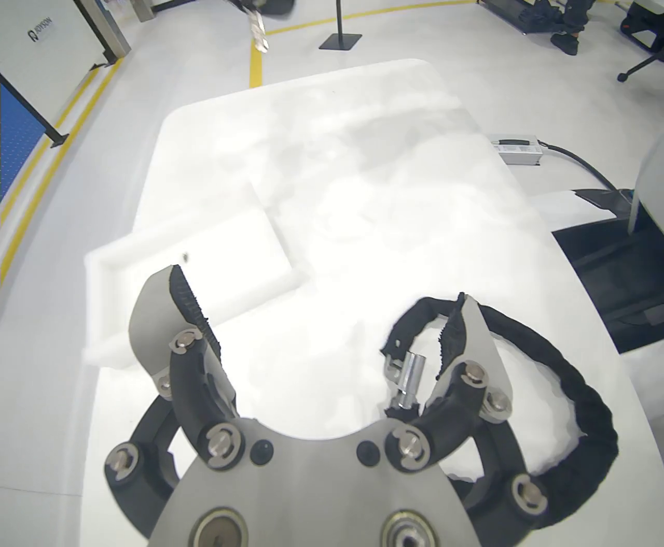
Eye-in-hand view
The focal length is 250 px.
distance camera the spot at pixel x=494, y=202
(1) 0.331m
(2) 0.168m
1
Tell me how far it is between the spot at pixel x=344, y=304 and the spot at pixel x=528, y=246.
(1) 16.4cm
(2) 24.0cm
2
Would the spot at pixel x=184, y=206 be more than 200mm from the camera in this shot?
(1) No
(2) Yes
2
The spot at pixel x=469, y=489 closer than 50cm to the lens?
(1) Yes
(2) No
1
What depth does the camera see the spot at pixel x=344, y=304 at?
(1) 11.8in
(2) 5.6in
1
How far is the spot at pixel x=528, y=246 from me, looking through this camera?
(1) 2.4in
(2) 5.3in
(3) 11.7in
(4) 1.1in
3
